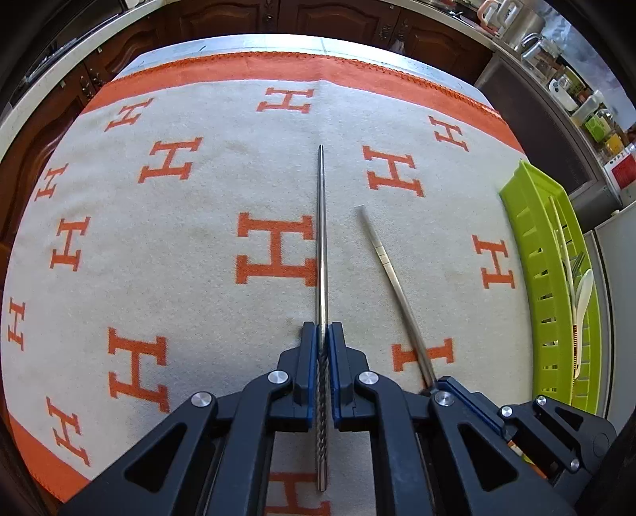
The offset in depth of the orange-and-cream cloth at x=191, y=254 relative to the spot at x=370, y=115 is -6.2 centimeters.
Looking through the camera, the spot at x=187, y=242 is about 13.3 centimeters away.
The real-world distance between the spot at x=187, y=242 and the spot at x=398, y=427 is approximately 14.1 centimeters.
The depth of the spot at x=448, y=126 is 21.5 centimeters.
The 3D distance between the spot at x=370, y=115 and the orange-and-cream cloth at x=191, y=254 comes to 19.5 centimeters.
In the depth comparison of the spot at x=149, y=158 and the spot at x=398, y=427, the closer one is the spot at x=398, y=427.
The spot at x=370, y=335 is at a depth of 13.2 centimeters.
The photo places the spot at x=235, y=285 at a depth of 13.0 centimeters.
